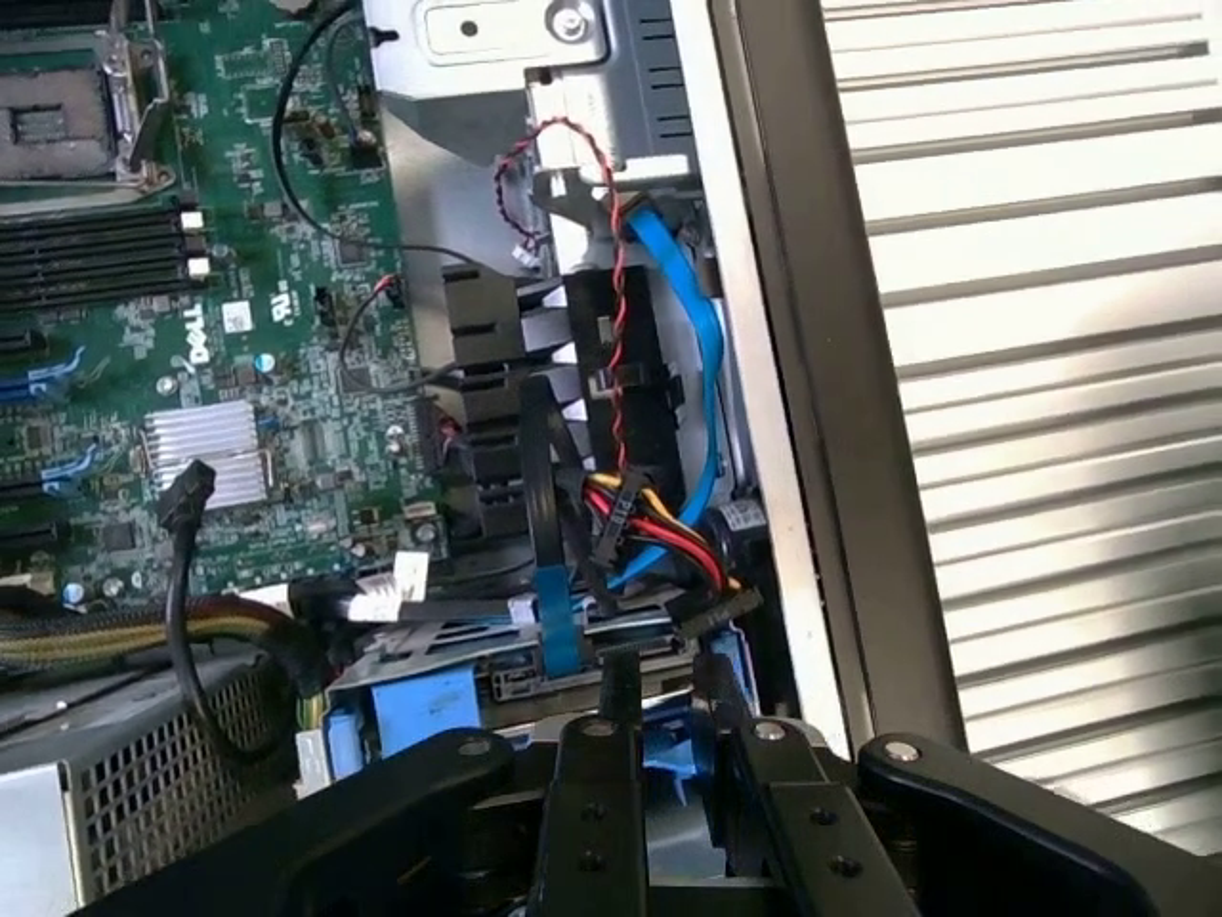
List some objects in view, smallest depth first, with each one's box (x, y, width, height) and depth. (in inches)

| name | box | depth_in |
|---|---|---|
| black cable connector | [592, 468, 59, 101] | 6.6 |
| blue flat cable | [535, 565, 47, 113] | 6.8 |
| metal power supply | [0, 655, 292, 260] | 7.6 |
| black cable connector | [672, 588, 90, 52] | 7.8 |
| blue flat cable | [609, 208, 117, 380] | 8.8 |
| black cable connector | [157, 460, 59, 73] | 10.4 |
| silver heatsink | [145, 401, 122, 109] | 12.6 |
| black memory slot | [0, 206, 191, 105] | 12.8 |
| green motherboard | [0, 0, 445, 608] | 13.0 |
| red twisted wire | [495, 117, 133, 355] | 13.7 |
| corrugated metal panel | [823, 0, 399, 852] | 16.5 |

